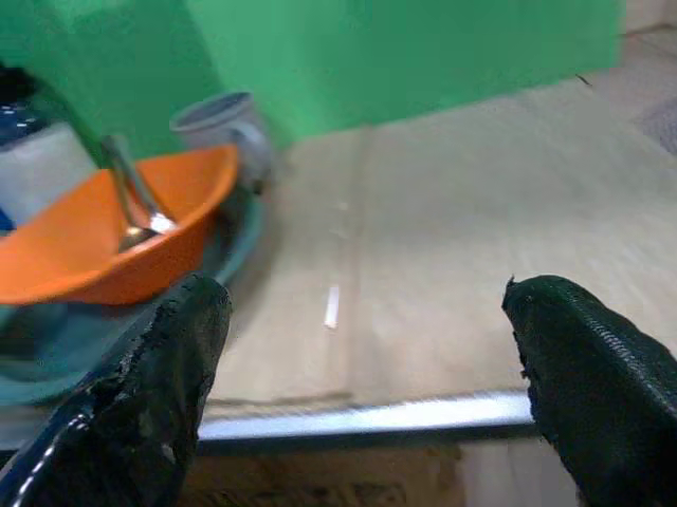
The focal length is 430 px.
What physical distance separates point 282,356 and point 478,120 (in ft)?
1.011

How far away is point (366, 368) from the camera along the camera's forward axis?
0.217 metres

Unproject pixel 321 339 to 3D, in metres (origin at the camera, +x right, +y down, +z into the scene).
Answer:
(-0.011, 0.051, 0.241)

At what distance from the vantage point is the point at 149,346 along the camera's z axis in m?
0.069

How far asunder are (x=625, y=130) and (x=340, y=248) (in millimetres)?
243

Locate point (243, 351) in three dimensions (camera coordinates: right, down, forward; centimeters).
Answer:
(-5.6, 5.9, 24.7)

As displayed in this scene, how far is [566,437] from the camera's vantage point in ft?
0.252

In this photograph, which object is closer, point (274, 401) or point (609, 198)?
point (274, 401)

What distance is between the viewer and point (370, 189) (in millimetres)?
371

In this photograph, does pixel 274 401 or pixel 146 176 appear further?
pixel 146 176

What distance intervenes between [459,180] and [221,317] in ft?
0.936

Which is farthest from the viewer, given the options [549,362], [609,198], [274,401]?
[609,198]

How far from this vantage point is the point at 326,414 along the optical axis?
7.90 inches

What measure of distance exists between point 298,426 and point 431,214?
17.9 centimetres

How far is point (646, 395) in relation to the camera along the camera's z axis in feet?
0.194

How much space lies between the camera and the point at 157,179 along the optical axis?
39.5 centimetres

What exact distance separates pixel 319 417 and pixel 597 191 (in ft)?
0.748

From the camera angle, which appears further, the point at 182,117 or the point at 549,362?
the point at 182,117

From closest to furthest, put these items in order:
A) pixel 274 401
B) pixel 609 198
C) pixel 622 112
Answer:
pixel 274 401
pixel 609 198
pixel 622 112

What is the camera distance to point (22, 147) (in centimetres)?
45.4

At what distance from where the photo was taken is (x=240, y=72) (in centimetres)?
45.9

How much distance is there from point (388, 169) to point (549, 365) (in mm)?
324

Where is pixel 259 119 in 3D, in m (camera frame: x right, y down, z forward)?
(-0.081, -0.128, 0.426)
